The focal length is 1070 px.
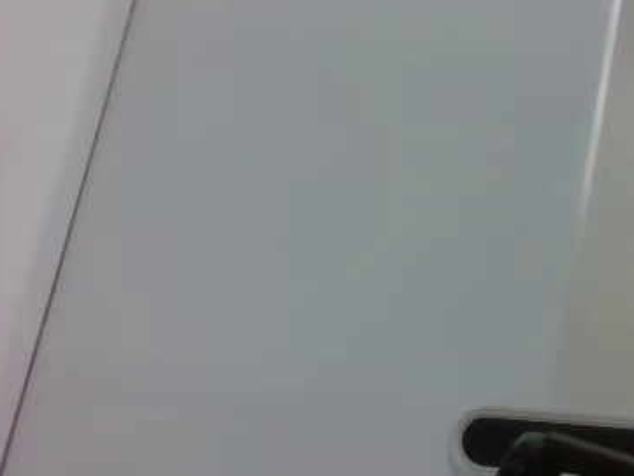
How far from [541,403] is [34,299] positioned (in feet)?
1.225

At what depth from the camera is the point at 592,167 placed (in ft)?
2.514

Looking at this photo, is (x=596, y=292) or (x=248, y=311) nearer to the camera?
(x=248, y=311)

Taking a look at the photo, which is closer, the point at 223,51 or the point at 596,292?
the point at 223,51

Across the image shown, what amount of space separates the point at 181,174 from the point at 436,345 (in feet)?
0.758

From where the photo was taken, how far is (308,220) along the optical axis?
794mm

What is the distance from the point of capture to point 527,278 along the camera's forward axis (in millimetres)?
760

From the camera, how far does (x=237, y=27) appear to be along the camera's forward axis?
0.827 meters

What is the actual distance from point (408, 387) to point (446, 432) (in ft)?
0.137

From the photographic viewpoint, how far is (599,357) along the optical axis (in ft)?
5.903

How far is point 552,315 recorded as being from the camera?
753 millimetres

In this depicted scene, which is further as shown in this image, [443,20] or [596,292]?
[596,292]

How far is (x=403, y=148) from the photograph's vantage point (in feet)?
2.594

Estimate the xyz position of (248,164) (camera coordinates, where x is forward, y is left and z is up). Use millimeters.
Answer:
(809, 51, 56)

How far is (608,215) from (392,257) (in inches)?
46.98

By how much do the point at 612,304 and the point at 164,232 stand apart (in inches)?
47.06

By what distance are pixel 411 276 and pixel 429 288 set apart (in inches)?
0.62

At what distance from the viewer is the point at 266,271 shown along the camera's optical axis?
79.4cm

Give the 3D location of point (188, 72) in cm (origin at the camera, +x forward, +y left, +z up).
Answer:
(82.7, 9.8, 12.7)

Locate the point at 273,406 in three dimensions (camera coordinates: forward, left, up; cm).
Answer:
(77.9, 3.1, -12.2)

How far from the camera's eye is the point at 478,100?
78.7 centimetres
